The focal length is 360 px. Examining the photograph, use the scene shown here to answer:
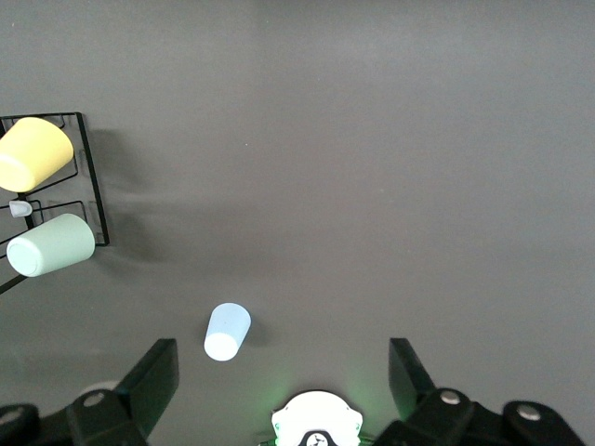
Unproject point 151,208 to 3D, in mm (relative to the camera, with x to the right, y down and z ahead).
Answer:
(-257, -27, 619)

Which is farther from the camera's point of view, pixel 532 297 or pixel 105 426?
pixel 532 297

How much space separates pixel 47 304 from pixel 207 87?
0.519 metres

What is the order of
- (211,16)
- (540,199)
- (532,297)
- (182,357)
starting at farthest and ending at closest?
(182,357)
(532,297)
(540,199)
(211,16)

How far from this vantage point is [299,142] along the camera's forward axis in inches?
22.71

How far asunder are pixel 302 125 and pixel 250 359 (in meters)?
0.465

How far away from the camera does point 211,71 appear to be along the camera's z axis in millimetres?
543

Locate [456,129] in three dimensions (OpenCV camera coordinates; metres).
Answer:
(0.247, -0.150, 0.565)

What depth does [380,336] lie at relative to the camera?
0.698m

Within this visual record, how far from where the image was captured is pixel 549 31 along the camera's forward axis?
0.517 metres

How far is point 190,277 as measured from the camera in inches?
26.07

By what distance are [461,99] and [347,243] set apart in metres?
0.293

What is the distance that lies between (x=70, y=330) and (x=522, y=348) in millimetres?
895

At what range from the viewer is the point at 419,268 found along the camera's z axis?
648 millimetres

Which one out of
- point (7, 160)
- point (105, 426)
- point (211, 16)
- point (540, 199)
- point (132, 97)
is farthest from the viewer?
point (540, 199)

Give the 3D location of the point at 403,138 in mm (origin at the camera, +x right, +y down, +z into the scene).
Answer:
(166, -136, 572)

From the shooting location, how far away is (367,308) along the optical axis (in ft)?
2.221

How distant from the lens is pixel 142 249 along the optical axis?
64.5cm

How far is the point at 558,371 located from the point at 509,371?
96mm

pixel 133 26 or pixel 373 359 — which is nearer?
pixel 133 26

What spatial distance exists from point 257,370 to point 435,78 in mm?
624

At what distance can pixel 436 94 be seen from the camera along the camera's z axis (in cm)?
54.8
